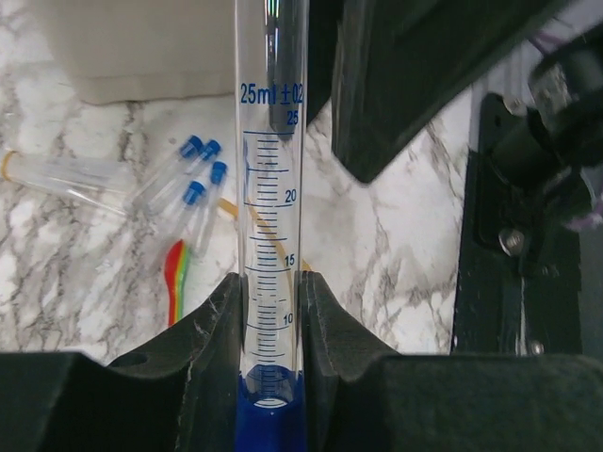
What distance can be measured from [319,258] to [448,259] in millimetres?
122

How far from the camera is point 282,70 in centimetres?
10.3

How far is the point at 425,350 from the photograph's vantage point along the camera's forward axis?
325mm

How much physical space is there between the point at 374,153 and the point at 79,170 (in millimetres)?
283

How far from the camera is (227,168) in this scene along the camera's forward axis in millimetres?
342

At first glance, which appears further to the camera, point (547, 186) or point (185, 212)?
point (547, 186)

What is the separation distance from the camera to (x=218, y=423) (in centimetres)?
7.2

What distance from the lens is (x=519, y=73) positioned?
510mm

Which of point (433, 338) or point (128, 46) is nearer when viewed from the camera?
point (128, 46)

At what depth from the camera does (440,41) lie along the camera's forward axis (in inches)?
3.99

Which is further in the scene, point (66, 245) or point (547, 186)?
point (547, 186)

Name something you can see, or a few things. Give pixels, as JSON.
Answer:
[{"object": "clear graduated cylinder", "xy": [271, 188]}]

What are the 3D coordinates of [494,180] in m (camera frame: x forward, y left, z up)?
(0.412, -0.194, 0.046)

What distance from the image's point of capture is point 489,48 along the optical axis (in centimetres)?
10.4

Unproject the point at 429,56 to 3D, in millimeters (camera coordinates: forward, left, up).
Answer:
(102, -32, 42)

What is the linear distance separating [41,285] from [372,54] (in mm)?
274

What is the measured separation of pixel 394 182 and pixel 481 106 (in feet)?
0.538

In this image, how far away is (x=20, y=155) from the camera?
0.306 meters
